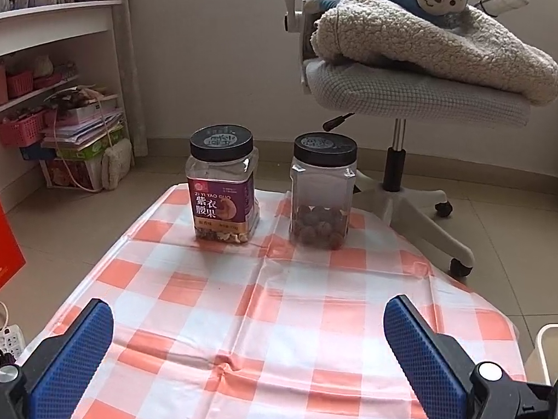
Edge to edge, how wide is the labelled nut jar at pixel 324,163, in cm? 9.0 cm
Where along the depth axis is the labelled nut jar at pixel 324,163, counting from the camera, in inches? 18.1 in
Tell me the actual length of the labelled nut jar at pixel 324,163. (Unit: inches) 7.1 in
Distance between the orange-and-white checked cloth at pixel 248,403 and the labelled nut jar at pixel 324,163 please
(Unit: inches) 12.7 in
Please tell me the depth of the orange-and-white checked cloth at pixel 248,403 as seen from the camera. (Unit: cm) 31.3 cm
